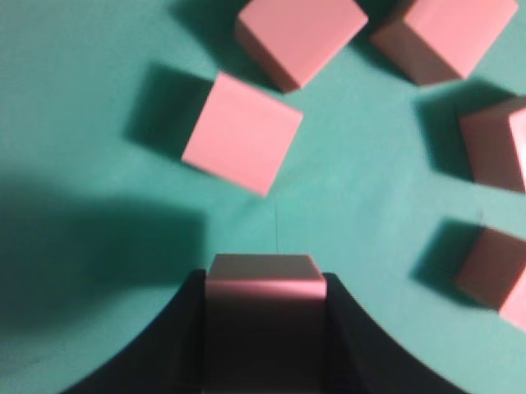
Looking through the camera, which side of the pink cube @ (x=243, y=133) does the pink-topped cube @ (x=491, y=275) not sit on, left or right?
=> left
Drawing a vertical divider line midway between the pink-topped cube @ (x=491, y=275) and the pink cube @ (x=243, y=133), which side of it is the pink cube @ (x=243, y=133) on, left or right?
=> left
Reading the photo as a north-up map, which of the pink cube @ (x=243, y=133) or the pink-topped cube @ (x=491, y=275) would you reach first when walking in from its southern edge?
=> the pink-topped cube
